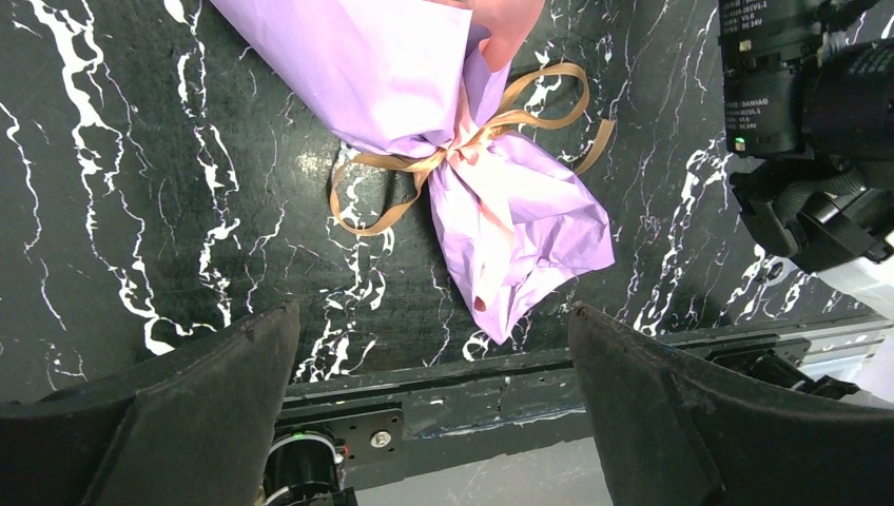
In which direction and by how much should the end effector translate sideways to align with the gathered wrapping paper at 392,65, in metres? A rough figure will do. Left 0.02 m.
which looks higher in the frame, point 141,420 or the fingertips The fingertips.
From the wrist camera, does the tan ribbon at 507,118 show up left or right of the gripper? Right.
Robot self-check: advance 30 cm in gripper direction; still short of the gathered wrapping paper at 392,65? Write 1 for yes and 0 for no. 0
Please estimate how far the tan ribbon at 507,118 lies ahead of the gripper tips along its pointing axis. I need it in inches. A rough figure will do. Approx. 6 in.
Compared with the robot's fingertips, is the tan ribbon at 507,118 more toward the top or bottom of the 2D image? Top.
